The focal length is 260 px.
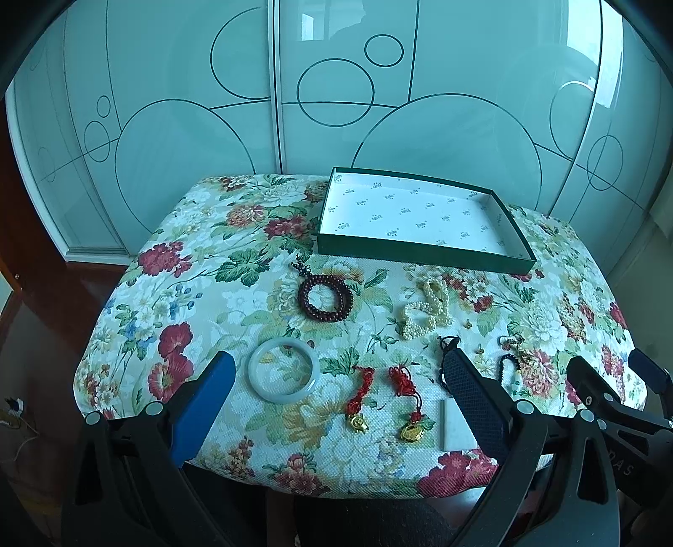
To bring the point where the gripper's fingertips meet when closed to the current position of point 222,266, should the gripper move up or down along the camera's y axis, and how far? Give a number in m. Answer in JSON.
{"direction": "up", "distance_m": 0.055}

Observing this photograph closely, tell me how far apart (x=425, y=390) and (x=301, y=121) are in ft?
1.706

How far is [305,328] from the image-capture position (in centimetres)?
27.3

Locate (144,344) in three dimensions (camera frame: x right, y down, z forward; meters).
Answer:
(-0.239, 0.077, 0.242)

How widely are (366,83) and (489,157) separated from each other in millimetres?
314

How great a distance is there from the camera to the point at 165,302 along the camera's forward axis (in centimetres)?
28.6

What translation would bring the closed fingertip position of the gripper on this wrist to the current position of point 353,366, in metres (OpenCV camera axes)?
(0.014, 0.048, 0.112)

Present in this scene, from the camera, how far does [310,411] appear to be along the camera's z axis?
0.704 ft

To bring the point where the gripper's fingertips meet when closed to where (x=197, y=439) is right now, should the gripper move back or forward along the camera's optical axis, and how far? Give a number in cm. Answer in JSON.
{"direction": "back", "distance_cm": 6.2}

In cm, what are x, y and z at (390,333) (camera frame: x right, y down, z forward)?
(5.5, 5.6, 27.3)

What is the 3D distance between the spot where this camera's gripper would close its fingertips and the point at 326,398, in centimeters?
12.0

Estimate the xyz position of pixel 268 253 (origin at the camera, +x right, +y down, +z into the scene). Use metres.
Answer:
(-0.099, -0.039, 0.348)

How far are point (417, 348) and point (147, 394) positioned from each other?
303mm

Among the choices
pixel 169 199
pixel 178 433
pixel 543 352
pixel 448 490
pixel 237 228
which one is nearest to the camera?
pixel 178 433

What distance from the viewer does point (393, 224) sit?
39.8 cm

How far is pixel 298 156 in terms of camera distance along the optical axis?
519 mm

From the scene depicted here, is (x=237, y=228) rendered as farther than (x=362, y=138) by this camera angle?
No

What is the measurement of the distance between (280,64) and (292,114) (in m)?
0.116

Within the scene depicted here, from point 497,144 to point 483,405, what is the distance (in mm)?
583

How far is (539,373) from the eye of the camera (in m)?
0.231

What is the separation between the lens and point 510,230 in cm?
38.6

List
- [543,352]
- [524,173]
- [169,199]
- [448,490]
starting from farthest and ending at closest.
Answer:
[169,199] > [524,173] > [543,352] > [448,490]

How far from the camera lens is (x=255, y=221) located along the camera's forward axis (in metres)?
0.397

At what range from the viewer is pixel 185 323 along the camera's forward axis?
26.8 cm

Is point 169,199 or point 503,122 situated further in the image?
point 169,199

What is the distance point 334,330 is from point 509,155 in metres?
0.550

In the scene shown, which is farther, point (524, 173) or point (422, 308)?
point (524, 173)
